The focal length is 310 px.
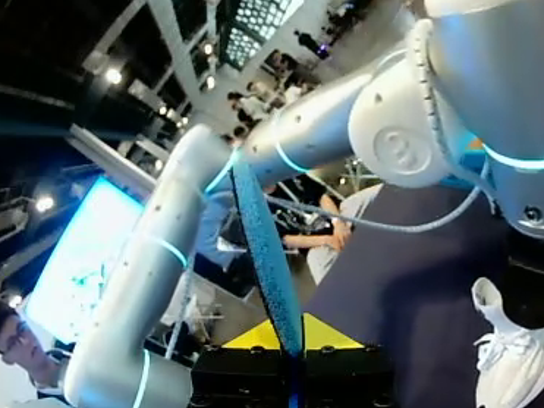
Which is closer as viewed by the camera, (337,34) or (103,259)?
(103,259)

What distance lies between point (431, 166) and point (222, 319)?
4261 mm

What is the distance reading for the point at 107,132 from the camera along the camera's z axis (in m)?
6.607

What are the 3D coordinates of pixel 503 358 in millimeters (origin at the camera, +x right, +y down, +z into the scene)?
(286, 197, 270)

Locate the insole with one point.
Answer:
(261, 253)

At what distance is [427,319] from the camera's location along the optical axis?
1.815 feet

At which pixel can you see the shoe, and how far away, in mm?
[515, 354], 256 mm

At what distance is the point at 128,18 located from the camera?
4835mm

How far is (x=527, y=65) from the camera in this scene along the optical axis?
0.100 meters

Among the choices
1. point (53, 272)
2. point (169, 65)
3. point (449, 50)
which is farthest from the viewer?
point (169, 65)

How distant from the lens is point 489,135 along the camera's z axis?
15.4cm

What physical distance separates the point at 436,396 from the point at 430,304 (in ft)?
0.683

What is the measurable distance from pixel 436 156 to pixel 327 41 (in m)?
7.515

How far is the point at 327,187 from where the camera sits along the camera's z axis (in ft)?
6.054

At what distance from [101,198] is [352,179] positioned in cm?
190.7

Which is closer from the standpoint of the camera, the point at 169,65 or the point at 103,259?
the point at 103,259

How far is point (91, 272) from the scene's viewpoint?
1.608 meters

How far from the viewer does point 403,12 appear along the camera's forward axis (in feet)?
14.917

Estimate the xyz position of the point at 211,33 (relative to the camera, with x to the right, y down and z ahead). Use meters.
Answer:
(-1.595, -4.318, 6.895)
